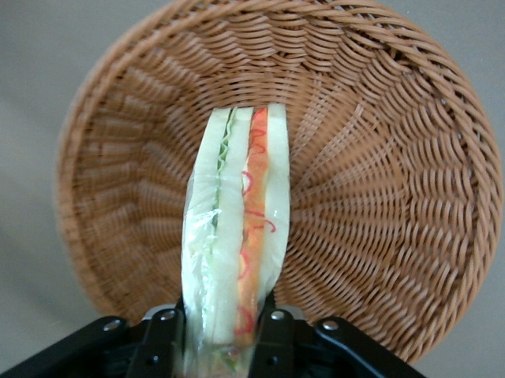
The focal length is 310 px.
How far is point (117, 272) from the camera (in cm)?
24.3
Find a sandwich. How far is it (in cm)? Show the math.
Location: (237, 236)
Endpoints: (182, 237), (286, 243)
Span in the image = sqrt((286 - 182)^2 + (243 - 237)^2) = 104 px
Actual span ≈ 4.7 cm
Depth = focal length * actual span / span in the image = 310 * 4.7 / 104 = 14.0 cm
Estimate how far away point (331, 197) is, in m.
0.24
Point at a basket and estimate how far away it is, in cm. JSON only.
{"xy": [379, 181], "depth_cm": 22.8}
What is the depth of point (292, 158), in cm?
23.2
